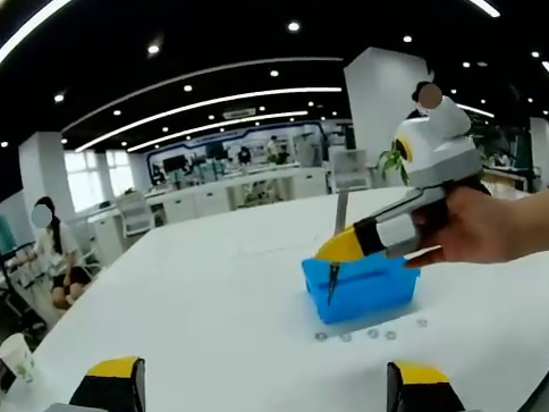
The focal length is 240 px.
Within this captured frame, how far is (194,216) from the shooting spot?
8.833ft

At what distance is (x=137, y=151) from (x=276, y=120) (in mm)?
3428

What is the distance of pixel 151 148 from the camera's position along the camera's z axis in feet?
16.936

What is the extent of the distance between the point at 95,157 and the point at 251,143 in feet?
12.648

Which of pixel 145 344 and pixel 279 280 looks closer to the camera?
pixel 145 344

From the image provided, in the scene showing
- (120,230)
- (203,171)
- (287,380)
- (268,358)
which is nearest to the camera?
(287,380)

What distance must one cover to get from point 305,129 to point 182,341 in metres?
5.589

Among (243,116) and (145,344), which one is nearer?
(145,344)

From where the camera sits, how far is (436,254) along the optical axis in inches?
7.93

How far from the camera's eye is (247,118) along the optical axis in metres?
5.242

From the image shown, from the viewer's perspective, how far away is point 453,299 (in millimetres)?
284

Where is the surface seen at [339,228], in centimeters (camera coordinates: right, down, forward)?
(6.3, 2.1, 22.6)

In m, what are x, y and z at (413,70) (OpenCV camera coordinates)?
(1.985, -2.074, 2.678)

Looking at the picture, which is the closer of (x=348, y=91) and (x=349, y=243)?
(x=349, y=243)

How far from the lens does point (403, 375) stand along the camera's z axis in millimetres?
71

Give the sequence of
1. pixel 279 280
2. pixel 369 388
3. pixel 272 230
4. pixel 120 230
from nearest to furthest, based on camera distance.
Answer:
pixel 369 388 < pixel 279 280 < pixel 272 230 < pixel 120 230

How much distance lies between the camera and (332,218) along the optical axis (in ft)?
2.609

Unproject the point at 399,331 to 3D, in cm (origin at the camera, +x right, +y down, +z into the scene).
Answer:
(16.9, 15.9, 25.3)

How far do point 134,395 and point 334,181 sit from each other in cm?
283.6

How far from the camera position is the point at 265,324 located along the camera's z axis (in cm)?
32.0

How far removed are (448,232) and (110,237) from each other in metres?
3.295

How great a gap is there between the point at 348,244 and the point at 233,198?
10.001 ft

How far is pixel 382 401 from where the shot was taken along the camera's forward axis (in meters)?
0.160
